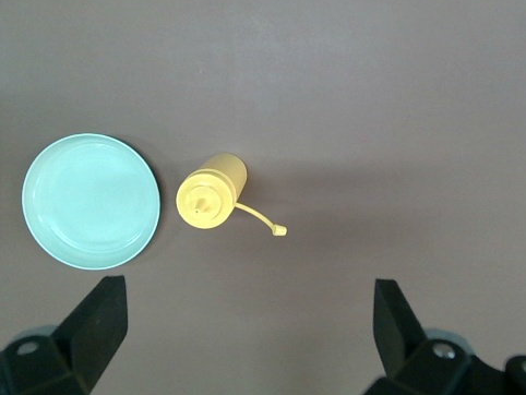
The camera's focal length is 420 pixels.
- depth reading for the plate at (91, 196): 61.6 centimeters.
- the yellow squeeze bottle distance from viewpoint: 44.7 centimeters.
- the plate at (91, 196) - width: 19.7 centimeters.
